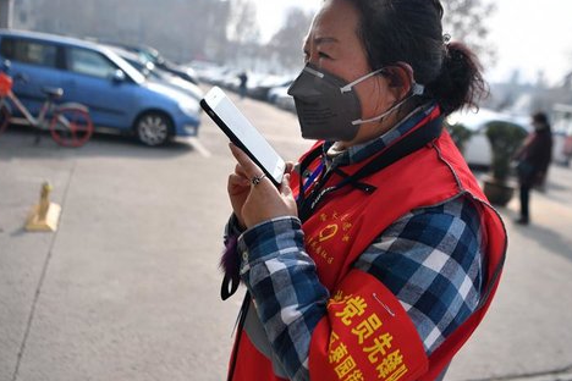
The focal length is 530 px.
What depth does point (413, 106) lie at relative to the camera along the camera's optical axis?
1.44 metres

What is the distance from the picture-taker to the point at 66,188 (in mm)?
6258

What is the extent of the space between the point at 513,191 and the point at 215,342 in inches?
302

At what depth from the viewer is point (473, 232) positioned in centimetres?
117

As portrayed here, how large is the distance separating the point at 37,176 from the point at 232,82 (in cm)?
2511

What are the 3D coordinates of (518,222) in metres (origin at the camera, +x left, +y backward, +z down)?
(-3.79, -8.43, 0.53)

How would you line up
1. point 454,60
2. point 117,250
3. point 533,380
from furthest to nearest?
point 117,250, point 533,380, point 454,60

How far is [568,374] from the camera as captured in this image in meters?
3.90

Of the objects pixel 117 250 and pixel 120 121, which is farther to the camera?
pixel 120 121

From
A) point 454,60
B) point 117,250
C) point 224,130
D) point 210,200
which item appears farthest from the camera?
point 210,200

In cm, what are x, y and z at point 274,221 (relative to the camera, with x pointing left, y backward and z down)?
(3, -121, 7)

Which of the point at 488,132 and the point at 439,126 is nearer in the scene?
the point at 439,126

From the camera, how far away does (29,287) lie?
382 cm

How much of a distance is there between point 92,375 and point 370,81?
2.44m

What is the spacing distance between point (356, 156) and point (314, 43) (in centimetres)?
32

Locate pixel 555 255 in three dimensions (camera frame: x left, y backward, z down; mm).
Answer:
(-3588, -6886, 871)

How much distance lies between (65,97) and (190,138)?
2.80 metres

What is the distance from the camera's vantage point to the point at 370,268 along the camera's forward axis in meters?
1.12

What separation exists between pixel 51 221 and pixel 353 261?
14.7 feet

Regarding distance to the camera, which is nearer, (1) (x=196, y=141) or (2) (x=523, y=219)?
(2) (x=523, y=219)

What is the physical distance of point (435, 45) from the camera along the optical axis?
1351 mm

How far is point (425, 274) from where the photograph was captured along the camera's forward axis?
3.59ft

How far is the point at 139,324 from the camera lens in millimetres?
3595
